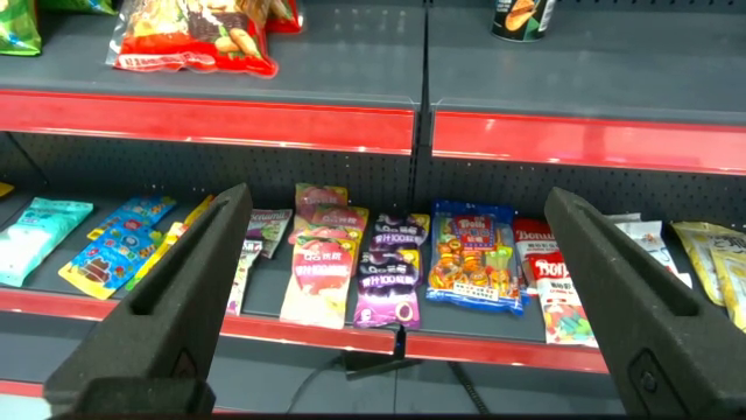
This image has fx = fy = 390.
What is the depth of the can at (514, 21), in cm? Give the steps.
Actual span ≈ 6.1 cm
Edge pixels: (493, 21), (548, 21)
Span in pixels = 548 - 493 = 55 px
Distance = focal length * actual span / span in pixels = 390 * 6.1 / 55 = 43.3 cm
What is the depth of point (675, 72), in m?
0.389
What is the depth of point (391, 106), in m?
0.345
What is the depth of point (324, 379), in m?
0.924
